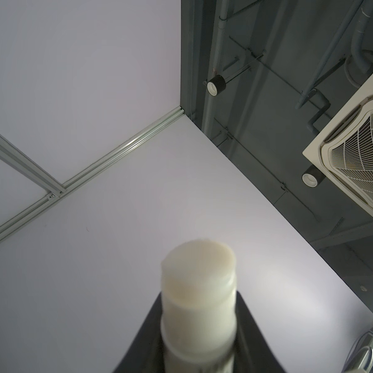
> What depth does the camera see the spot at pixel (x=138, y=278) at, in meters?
0.690 meters
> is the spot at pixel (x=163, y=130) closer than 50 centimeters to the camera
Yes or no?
no
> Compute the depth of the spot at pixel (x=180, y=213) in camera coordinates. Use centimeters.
76.9 centimeters
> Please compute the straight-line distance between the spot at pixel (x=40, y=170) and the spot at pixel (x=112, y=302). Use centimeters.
43.3 centimeters
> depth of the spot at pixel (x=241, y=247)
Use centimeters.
72.5 centimeters
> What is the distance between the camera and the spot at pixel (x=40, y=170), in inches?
25.9 inches
